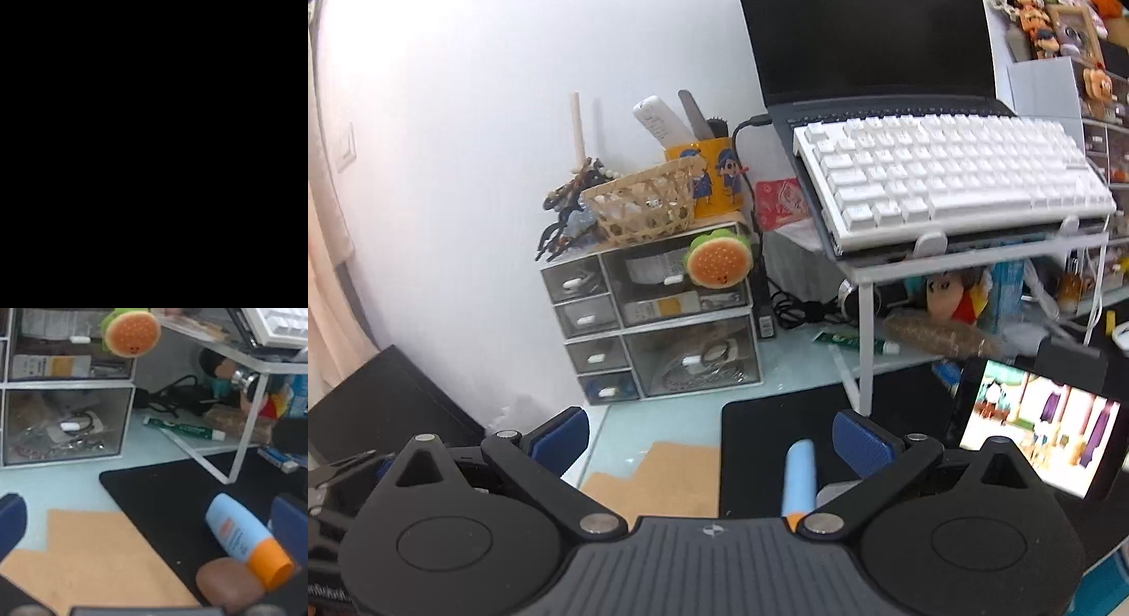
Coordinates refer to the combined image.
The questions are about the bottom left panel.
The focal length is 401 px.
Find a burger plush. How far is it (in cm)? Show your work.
Pixel: (133, 335)
Edge pixels: (101, 332), (160, 328)
Size in the image = √((160 - 101)² + (332 - 328)²) = 59 px
Physical size ≈ 6.0 cm
Depth = focal length · physical size / size in the image = 401 · 6.0 / 59 = 40.8 cm
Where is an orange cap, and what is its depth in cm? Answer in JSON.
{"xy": [270, 564], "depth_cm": 27.8}
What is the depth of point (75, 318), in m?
0.383
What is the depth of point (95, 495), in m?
0.388
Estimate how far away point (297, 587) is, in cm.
6.6
